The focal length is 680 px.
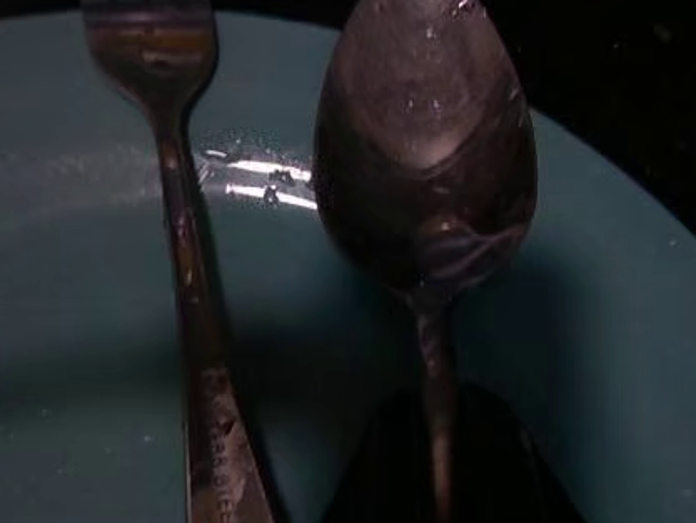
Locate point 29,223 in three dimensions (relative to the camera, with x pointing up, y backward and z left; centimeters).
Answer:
(0.6, -12.1, 5.5)

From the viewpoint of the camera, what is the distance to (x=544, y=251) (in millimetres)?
116

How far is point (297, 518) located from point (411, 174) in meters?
0.054

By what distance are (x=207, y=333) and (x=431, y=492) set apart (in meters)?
0.040

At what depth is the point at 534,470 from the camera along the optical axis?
3.14 inches

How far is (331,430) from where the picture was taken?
103mm

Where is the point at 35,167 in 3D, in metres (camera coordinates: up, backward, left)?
(0.016, -0.125, 0.055)

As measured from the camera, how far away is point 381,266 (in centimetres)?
10.7

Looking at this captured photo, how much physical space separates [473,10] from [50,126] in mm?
77

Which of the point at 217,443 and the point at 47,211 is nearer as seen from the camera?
the point at 217,443

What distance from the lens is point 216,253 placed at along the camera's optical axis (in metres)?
0.112

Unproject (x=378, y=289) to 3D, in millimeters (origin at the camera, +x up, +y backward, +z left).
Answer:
(-5, -111, -5)

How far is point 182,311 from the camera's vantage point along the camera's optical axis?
0.102 metres

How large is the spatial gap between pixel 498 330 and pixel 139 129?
2.91 inches

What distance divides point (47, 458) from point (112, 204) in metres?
0.044

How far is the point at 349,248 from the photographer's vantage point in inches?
4.32

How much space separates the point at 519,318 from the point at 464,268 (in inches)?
0.79

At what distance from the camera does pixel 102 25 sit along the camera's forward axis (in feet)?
0.433

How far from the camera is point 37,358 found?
4.49 inches
